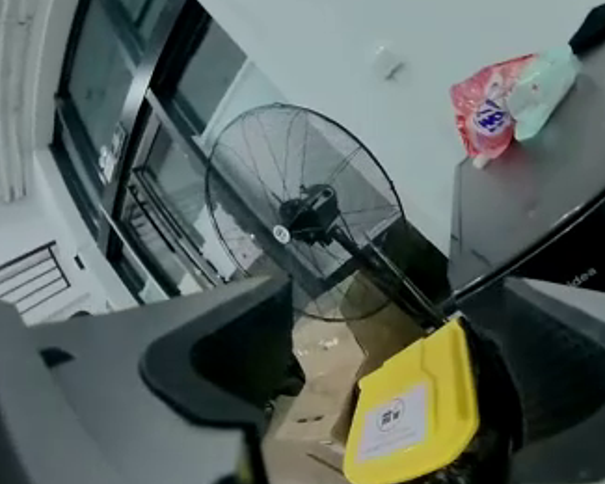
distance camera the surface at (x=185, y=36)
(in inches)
64.2 inches

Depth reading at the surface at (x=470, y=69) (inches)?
27.0 inches

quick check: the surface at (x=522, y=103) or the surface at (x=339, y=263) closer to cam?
The surface at (x=522, y=103)

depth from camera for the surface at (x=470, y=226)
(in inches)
12.9 inches

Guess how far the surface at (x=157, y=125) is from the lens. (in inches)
82.5 inches

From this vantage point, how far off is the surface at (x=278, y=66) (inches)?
40.8 inches

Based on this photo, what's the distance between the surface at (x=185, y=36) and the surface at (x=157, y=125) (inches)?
28.8 inches

